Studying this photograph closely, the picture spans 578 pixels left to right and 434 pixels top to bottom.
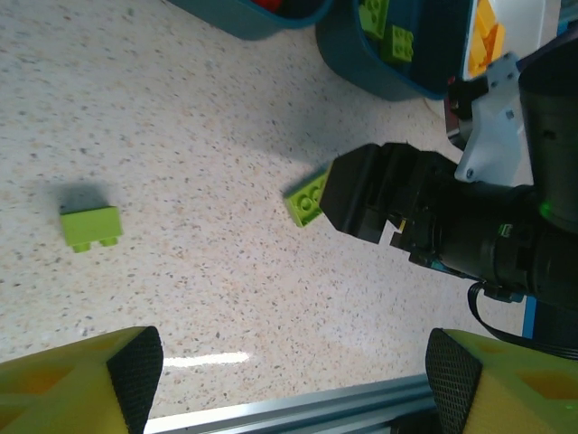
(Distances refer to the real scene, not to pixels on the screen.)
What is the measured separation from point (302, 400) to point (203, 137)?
27.1 centimetres

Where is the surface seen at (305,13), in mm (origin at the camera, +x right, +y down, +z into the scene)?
(13, -160, 275)

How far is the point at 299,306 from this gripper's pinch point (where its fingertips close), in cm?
25.7

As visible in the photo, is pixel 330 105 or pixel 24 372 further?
pixel 330 105

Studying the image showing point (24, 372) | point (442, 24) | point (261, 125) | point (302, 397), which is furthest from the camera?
point (442, 24)

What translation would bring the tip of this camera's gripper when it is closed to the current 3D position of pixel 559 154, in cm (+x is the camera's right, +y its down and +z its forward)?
(9.3, -5.6, 2.9)

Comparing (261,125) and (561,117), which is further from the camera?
(261,125)

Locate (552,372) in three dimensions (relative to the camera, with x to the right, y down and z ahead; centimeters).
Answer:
(5.2, 3.1, 6.8)

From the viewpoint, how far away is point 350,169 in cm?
23.0

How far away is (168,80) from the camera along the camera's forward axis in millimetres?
265

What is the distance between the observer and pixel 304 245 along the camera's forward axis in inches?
13.57

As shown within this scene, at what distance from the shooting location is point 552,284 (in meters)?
0.158

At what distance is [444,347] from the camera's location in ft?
0.276

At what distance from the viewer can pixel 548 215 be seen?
14.5 cm

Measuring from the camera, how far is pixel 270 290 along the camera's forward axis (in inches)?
12.77

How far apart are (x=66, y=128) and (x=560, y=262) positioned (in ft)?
0.946

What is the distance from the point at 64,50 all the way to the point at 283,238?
8.54 inches

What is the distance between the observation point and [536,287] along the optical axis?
16.7 cm

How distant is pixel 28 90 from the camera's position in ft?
0.713

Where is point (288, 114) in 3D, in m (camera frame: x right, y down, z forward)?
(0.000, -0.095, 0.327)

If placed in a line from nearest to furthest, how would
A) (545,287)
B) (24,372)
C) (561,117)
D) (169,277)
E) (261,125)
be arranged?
(24,372) < (561,117) < (545,287) < (169,277) < (261,125)

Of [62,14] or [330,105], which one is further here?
[330,105]

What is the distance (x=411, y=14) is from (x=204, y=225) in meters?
0.350

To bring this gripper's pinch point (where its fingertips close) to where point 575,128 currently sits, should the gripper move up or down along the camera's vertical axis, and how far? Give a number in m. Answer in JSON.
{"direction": "up", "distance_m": 0.063}

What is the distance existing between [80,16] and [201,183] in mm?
136

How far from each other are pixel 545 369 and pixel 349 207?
0.158 metres

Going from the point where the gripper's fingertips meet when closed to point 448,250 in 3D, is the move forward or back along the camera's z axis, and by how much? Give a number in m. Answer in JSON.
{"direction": "forward", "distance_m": 0.112}
